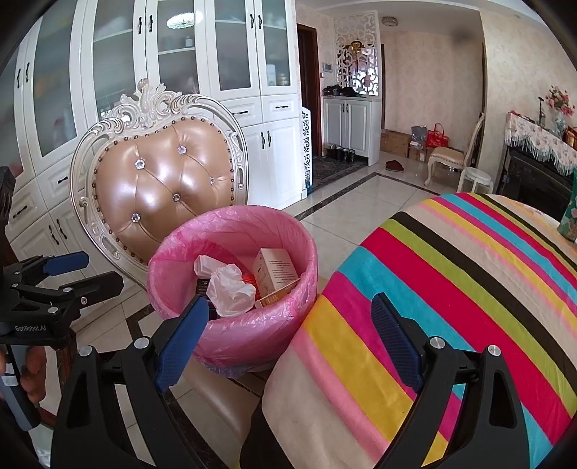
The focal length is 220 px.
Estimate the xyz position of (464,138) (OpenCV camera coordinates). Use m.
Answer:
(2.873, -1.644, 2.545)

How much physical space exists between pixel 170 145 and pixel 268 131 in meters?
1.192

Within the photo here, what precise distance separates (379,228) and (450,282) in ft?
0.551

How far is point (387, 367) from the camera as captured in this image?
18.5cm

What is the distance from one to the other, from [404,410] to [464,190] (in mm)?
2709

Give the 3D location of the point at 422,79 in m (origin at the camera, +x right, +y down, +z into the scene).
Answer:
(2.237, -2.691, 2.553)

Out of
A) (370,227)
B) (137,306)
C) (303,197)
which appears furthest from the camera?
(303,197)

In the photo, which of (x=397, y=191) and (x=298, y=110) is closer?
(x=298, y=110)

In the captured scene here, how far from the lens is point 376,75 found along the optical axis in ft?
7.703

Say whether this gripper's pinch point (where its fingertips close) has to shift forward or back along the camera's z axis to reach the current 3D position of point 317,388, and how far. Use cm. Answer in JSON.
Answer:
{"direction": "forward", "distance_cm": 4.7}

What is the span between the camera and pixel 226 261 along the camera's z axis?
433 millimetres

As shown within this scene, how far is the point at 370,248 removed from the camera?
1.120 feet

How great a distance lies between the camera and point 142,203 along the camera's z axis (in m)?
0.453

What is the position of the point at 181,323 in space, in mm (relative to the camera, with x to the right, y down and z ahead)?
(-47, 37, 84)

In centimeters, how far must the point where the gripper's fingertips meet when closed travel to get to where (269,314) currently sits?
10.0

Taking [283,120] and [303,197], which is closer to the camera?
[283,120]

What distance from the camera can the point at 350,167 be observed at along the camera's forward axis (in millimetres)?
2839

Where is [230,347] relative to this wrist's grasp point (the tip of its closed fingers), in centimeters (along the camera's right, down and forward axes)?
(-6.6, 8.3, 8.7)

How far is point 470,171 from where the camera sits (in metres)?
1.647

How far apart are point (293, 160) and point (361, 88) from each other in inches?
77.69

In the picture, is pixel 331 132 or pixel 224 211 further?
pixel 331 132

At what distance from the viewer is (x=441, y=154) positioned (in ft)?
6.869

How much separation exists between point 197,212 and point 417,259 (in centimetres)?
54.2

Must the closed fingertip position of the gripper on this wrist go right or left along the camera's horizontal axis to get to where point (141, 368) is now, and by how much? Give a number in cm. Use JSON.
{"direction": "left", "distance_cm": 5.1}

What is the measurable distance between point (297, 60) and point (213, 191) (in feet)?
5.089

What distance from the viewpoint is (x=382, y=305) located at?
9.9 centimetres

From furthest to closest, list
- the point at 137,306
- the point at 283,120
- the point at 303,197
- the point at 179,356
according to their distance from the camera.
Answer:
1. the point at 303,197
2. the point at 283,120
3. the point at 137,306
4. the point at 179,356
